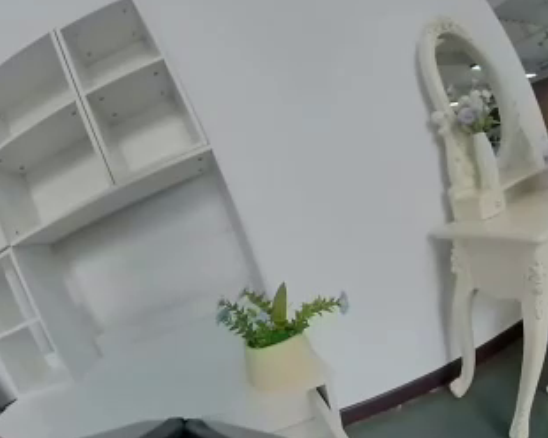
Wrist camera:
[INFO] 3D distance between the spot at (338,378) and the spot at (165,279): 85.7 centimetres.
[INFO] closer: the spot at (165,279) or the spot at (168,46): The spot at (168,46).
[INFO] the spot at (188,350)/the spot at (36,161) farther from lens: The spot at (36,161).
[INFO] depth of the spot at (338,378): 105.5 centimetres.
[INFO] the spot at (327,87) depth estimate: 106.2 centimetres.
